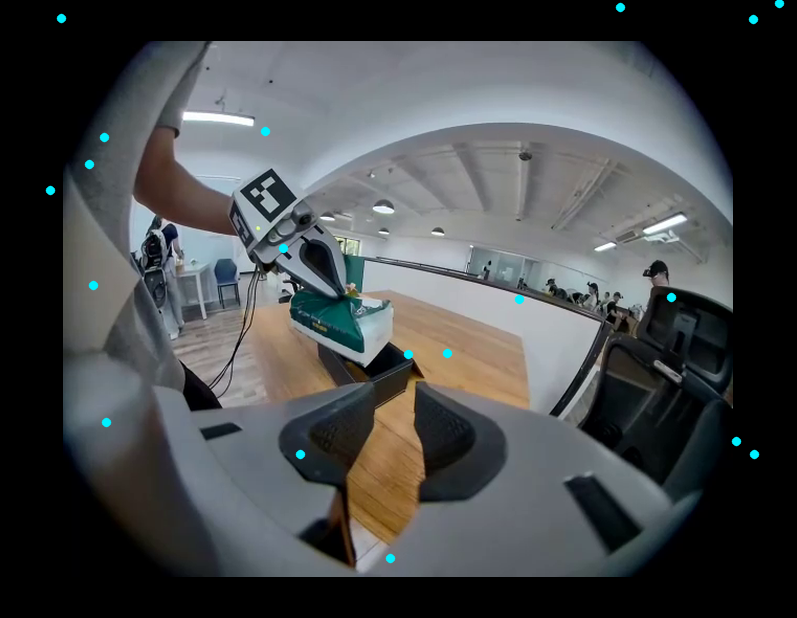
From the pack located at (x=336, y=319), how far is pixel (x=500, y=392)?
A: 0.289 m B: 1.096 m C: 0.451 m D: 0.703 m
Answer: C
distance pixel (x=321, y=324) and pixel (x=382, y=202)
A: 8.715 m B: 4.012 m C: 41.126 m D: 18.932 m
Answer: B
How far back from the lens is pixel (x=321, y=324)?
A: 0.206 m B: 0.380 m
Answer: A
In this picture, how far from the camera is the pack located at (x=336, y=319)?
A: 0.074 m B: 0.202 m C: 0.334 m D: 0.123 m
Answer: B
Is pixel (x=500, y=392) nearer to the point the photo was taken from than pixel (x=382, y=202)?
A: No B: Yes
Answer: B
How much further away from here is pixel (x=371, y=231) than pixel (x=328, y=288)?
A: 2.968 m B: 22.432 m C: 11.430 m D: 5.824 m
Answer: D
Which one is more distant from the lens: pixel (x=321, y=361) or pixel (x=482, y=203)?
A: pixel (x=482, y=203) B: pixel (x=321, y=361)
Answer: A
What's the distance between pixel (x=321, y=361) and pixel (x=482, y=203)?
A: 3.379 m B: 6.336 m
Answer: B
